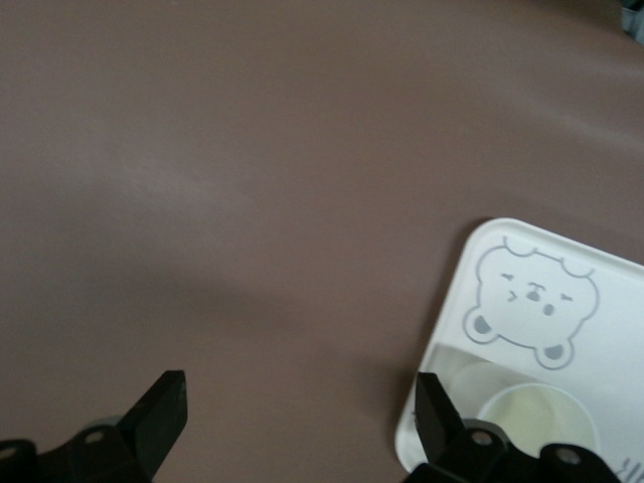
the tray at pixel column 604, row 332 sideways correction (inches; positive means left) ... -9
fingertips to the tray at pixel column 604, row 332 along approach axis (inches) ... 6
